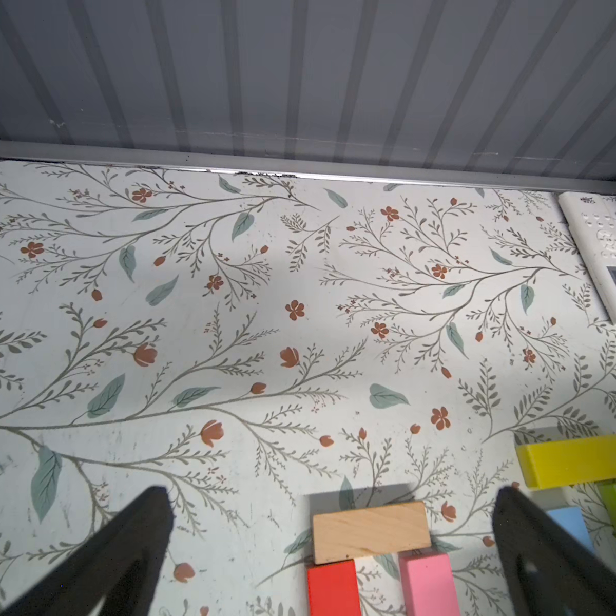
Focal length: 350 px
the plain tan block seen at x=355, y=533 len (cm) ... 7
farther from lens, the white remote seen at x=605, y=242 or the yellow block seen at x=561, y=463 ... white remote
